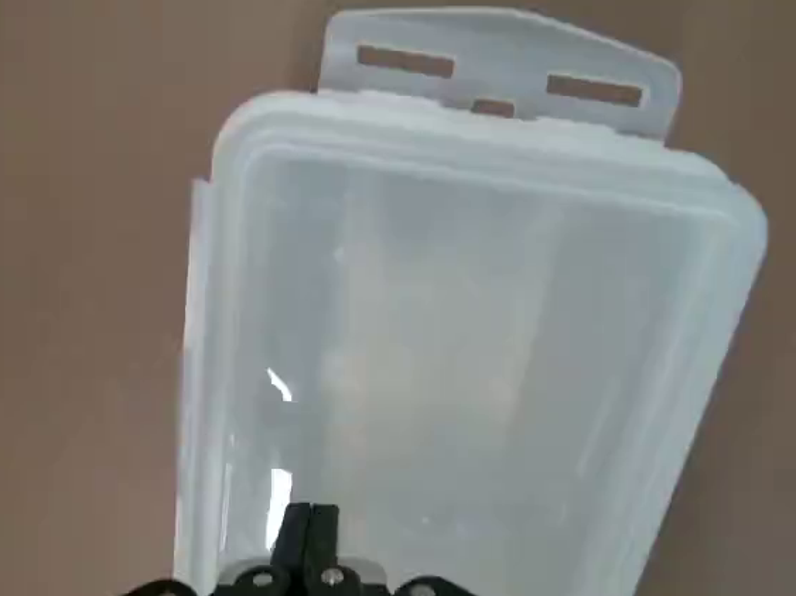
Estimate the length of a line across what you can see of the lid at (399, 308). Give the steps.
Real span ~ 16.3 cm
Edges: (191, 273), (720, 362)
Apparent span = sqrt((720 - 191)**2 + (362 - 273)**2) = 536 px
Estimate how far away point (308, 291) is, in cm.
26.4
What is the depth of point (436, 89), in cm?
16.7
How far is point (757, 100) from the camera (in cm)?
24.3
